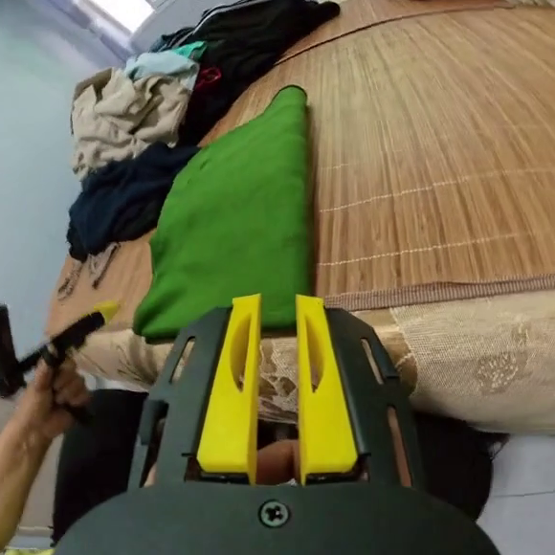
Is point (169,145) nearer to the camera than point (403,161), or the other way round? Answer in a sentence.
The nearer one is point (403,161).
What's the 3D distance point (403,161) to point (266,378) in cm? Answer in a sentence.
I get 27.1 centimetres.
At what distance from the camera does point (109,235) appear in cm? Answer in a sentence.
It's roughly 66.8 centimetres from the lens.
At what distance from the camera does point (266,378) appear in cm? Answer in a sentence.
Its depth is about 25.5 centimetres.
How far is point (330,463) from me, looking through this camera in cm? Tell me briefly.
About 5.5 centimetres.
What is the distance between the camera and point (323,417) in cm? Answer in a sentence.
It's roughly 6.6 centimetres from the lens.
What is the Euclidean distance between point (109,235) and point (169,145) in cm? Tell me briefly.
Around 29.7 centimetres.
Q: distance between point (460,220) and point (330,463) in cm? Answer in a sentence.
They're about 21.8 centimetres apart.
